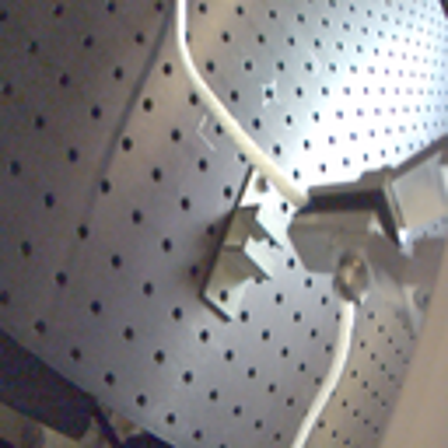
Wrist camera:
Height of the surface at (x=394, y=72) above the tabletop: 0 centimetres
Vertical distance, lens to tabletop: 22 centimetres
